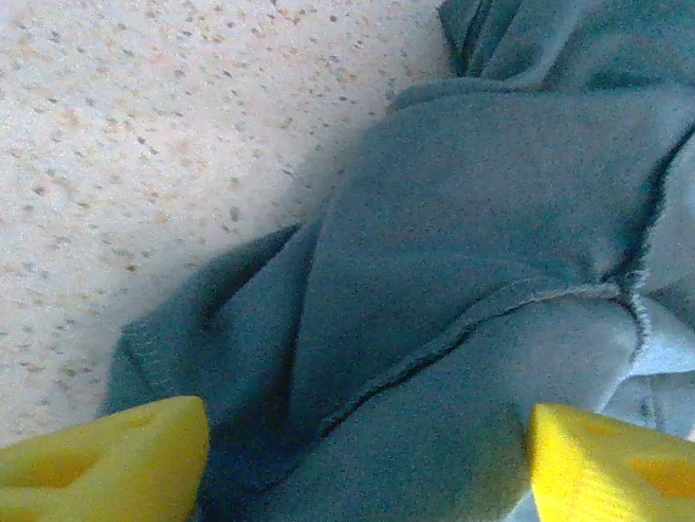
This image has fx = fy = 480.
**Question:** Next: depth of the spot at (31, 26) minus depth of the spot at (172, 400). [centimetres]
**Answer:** 6.8 centimeters

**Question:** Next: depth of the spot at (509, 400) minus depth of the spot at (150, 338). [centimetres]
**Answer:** -4.6 centimeters

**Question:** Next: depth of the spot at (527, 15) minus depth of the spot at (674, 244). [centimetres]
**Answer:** 2.5 centimeters

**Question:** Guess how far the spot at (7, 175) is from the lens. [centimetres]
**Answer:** 15.5 centimeters

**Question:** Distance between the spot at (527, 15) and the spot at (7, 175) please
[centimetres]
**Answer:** 17.8 centimeters

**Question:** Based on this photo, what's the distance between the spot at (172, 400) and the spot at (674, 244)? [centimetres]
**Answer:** 13.1 centimeters

